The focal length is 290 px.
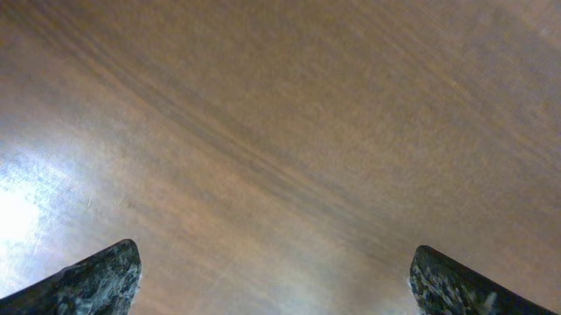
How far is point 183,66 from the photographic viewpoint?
0.27 meters

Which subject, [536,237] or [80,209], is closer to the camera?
[80,209]

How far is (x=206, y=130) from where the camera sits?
27.7 centimetres

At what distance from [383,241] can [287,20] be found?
0.24m

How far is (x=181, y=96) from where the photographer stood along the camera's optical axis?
0.27 m

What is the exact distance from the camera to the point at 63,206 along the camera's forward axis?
0.28 meters

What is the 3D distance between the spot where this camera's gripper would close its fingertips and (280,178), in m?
0.19

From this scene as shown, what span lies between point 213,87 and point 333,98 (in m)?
0.12

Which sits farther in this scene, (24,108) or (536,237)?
(536,237)

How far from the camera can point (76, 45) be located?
0.26m

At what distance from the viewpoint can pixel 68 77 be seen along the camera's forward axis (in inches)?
10.43

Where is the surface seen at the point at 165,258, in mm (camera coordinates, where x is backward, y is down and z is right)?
(-291, 103, -120)

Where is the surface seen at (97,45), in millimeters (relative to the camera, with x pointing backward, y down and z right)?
(-263, -106, -172)

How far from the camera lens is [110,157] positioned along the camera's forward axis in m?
0.28

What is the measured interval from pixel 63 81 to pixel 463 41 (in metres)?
0.39

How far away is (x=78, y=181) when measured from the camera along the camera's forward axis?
10.90 inches

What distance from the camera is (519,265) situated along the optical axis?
1.014 feet

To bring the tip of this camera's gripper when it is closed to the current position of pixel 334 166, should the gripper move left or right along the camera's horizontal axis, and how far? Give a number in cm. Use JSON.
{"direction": "right", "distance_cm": 5.4}

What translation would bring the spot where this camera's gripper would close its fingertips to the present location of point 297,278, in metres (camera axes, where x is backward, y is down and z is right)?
(-0.204, 0.094, 0.018)

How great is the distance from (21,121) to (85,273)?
288mm

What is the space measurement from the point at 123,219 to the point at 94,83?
0.13m

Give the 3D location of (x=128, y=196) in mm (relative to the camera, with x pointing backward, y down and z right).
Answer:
(-281, 38, -152)

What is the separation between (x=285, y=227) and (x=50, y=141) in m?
0.24

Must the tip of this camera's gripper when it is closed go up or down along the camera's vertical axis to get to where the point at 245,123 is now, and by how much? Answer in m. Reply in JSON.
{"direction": "up", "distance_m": 0.067}
